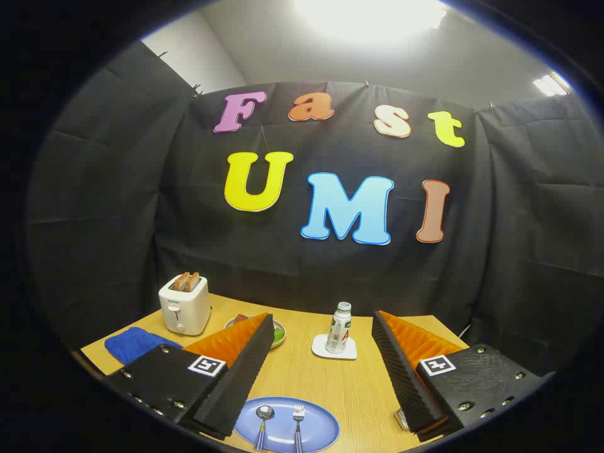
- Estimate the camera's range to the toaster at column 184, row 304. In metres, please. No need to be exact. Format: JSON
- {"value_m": 0.48}
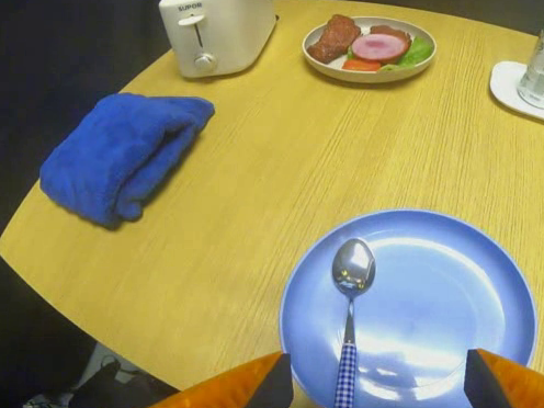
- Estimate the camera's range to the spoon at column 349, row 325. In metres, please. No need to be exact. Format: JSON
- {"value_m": 0.26}
